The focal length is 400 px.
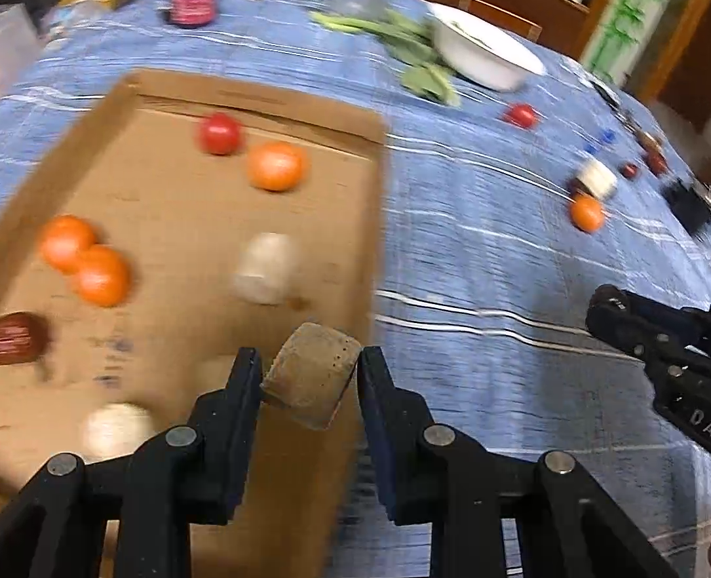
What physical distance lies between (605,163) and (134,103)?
19.83 inches

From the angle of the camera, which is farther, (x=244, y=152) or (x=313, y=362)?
(x=244, y=152)

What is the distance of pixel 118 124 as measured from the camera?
0.247 metres

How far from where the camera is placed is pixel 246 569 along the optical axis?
14.2cm

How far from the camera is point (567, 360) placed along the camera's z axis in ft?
0.801

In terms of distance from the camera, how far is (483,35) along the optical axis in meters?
0.430

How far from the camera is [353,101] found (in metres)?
0.324

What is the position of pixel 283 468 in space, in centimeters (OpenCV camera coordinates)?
(-3.1, 8.4, 17.1)

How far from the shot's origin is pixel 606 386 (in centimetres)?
24.1

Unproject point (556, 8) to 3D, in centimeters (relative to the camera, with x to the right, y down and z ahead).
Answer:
(53.3, -67.6, 73.4)

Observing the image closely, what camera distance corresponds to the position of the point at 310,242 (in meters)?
0.239

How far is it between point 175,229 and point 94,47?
27.3 centimetres

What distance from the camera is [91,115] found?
214 mm

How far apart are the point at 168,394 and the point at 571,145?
0.452 metres

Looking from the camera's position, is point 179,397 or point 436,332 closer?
point 179,397

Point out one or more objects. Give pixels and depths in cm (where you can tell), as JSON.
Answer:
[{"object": "dark red fruit", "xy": [11, 338], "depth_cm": 14.1}, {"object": "red tomato", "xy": [221, 134], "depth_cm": 24.2}, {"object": "brown rough chunk", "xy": [310, 386], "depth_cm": 10.9}, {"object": "cardboard tray", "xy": [371, 219]}]

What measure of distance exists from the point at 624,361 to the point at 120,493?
318 millimetres
